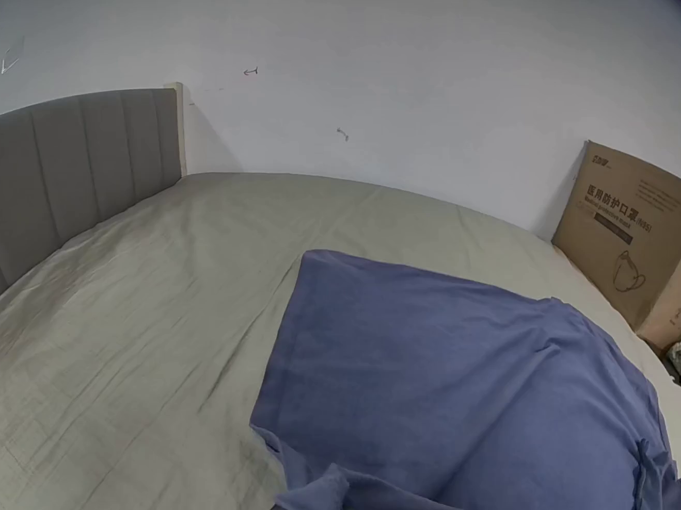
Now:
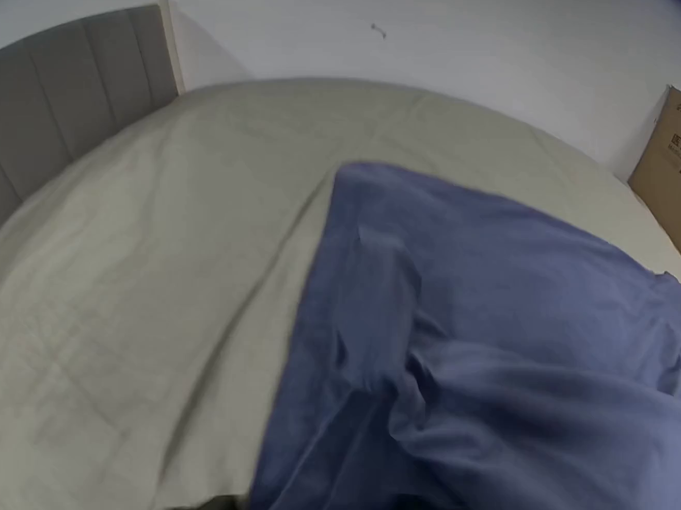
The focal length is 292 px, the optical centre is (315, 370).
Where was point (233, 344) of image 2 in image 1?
[252, 333]
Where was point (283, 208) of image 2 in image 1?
[274, 275]
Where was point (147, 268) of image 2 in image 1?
[196, 299]
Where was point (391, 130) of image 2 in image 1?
[341, 226]
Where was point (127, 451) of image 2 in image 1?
[194, 376]
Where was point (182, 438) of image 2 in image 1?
[227, 369]
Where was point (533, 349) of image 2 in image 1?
[409, 338]
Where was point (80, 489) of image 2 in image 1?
[158, 396]
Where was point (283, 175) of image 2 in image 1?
[272, 256]
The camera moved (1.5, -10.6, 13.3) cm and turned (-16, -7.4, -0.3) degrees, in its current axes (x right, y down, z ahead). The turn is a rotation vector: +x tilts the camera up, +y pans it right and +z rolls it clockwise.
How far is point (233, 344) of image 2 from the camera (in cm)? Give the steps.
Same point in image 1: (252, 333)
Lens distortion: small
Without the rotation = (252, 333) rotated by (16, 7.4, 0.3) degrees = (288, 246)
Shift in y = 246 − 344 = -98 px
Pixels from centre = 246 − 370 = -124 px
Depth = (focal length × move down − pixels from centre × move ahead) / shift = (292 × (-10.6) − (-124) × 13.3) / (-98) = (-3095.2 − (-1649.2)) / (-98) = -1446 / (-98) = 14.8 cm
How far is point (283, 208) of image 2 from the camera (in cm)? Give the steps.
Same point in image 1: (274, 275)
Lens distortion: too large to triangulate
Depth by eye ≈ 20.1 cm
